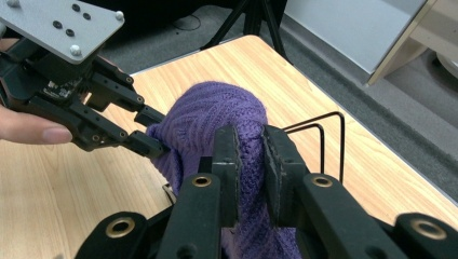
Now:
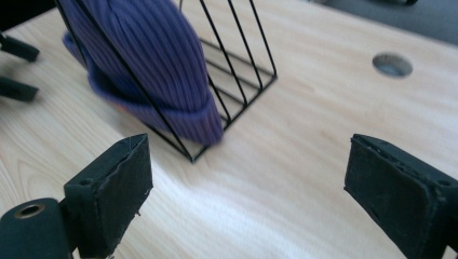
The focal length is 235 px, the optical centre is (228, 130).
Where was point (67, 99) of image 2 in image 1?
[138, 202]
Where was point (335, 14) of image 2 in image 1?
[413, 179]
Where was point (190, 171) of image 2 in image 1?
out of view
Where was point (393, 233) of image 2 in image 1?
on the gripper
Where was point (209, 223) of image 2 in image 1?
out of view
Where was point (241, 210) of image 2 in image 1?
out of view
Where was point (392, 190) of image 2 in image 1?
on the gripper
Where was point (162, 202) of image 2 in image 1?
out of view
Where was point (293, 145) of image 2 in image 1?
out of view
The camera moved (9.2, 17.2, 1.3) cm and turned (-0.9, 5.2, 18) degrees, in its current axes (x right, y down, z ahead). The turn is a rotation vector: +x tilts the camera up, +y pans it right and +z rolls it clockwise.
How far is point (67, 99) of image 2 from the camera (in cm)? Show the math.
Match in image 1: (138, 202)
Lens distortion: small
With the camera's turn undone = (138, 202) rotated by (0.9, -5.2, -18) degrees = (141, 229)
Disparity in y = 229 - 99 = 130 px
Pixels from centre = 229 - 130 = 99 px
Depth = (focal length × move down - pixels from centre × move ahead) / disparity = (235 × 17.2 - 99 × 1.3) / 130 = (4042 - 128.7) / 130 = 3913.3 / 130 = 30.1 cm
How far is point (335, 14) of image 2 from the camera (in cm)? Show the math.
Match in image 1: (413, 179)
Lens distortion: small
With the camera's turn undone = (413, 179) rotated by (0.9, -5.2, -18) degrees = (386, 120)
Disparity in y = 120 - 14 = 106 px
Pixels from centre = 120 - 130 = -10 px
Depth = (focal length × move down - pixels from centre × move ahead) / disparity = (235 × 17.2 - (-10) × 1.3) / 106 = (4042 - (-13)) / 106 = 4055 / 106 = 38.3 cm
